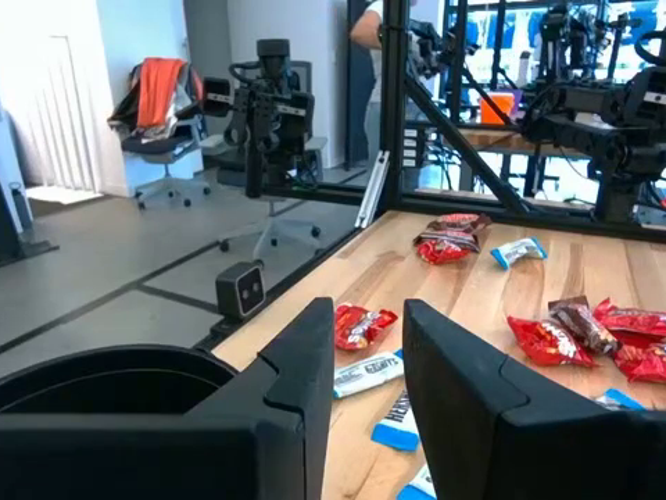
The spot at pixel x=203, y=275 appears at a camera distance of 261.7 cm.
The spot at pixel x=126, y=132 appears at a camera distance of 390.2 cm.
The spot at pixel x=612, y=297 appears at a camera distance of 50.5 cm.
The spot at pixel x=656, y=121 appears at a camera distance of 50.2 cm.
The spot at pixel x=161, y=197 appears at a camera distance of 418.2 cm.
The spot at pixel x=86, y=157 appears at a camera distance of 408.2 cm.
